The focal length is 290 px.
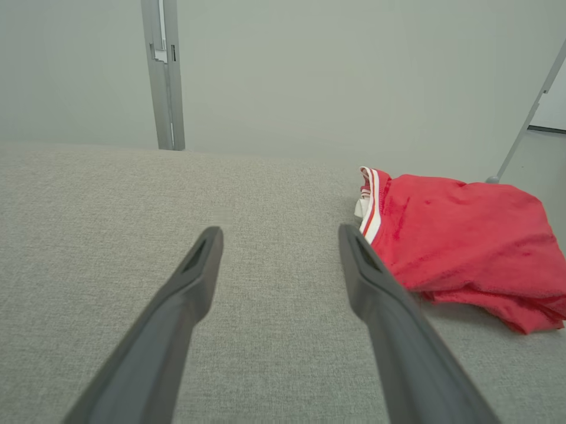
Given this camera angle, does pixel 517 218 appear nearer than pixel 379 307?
No

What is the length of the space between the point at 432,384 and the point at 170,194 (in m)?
0.334

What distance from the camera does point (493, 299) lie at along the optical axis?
0.790 feet

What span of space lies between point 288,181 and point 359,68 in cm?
48.5

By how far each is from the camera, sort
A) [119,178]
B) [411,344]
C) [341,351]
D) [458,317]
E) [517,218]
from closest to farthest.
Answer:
[411,344] → [341,351] → [458,317] → [517,218] → [119,178]

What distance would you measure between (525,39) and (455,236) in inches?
30.79

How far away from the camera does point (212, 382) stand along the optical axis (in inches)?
7.37

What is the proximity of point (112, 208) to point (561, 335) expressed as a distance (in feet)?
1.487

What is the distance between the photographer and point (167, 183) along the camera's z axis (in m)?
0.369

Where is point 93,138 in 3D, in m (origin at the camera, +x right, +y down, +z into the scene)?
(-0.520, -0.203, 0.766)

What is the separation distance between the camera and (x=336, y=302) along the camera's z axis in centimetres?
24.9

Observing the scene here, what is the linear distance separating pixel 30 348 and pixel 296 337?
18.3cm

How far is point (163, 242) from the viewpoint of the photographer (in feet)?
0.899

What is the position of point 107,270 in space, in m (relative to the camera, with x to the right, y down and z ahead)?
(-0.149, 0.050, 0.239)

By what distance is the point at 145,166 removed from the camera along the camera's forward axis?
406mm

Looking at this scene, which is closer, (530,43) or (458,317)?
(458,317)

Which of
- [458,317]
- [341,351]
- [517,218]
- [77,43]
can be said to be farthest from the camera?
[77,43]

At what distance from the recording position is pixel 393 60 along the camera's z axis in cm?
73.5

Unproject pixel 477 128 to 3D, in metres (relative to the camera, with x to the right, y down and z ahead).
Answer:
(0.551, -0.239, 0.841)

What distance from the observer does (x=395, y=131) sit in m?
0.833

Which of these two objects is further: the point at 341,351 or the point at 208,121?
the point at 208,121

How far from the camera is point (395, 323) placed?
7.0cm

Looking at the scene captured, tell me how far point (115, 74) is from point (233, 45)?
30.2 cm
